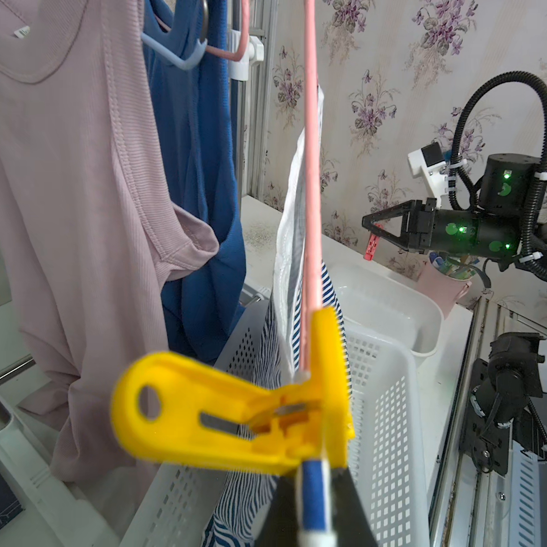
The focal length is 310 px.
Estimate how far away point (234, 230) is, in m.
0.281
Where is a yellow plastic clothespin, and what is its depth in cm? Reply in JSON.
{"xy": [299, 418], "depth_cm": 6.8}
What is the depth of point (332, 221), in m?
0.925
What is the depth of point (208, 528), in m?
0.330
